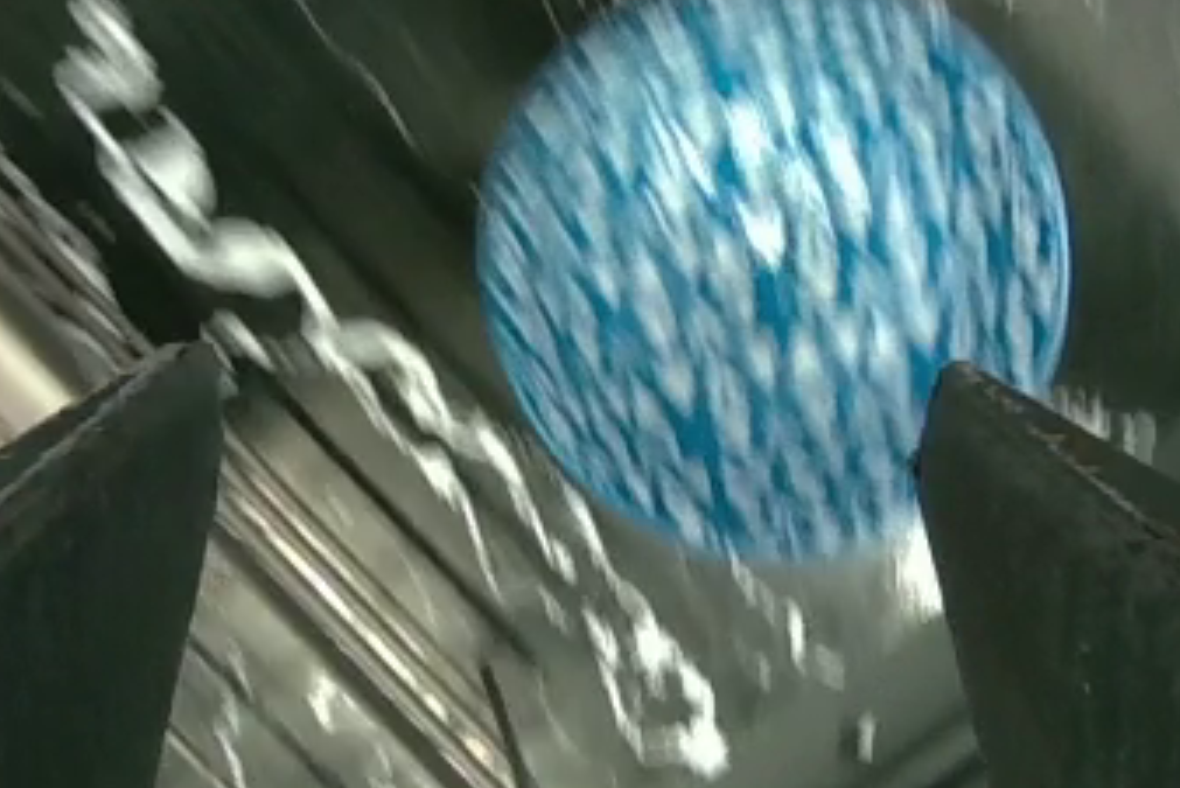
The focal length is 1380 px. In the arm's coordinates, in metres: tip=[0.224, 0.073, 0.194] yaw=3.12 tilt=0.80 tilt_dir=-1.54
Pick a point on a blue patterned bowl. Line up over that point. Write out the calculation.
Blue patterned bowl: at (768, 201)
Going straight down, the gripper lands at: (605, 276)
Gap right in the image ≈ 0.032 m
Gap up in the image ≈ 0.014 m
Image right, in the arm's axes = (cos(yaw), sin(yaw)) = (cos(3.12), sin(3.12)) = (-1.000, 0.022)
Image up, in the arm's axes = (-sin(yaw), cos(yaw)) = (-0.022, -1.000)
Move = gap right × image right + gap up × image up = 0.032 × (-1.000, 0.022) + 0.014 × (-0.022, -1.000) = (-0.032, -0.013) m
New position = tip + move = (0.224, 0.073) + (-0.032, -0.013) = (0.192, 0.060) m
Length of the move = √((-0.032)² + (-0.013)²) = 0.035 m
Lined up before the move (within 0.02 m)? 0.035 ≥ 0.02, so no
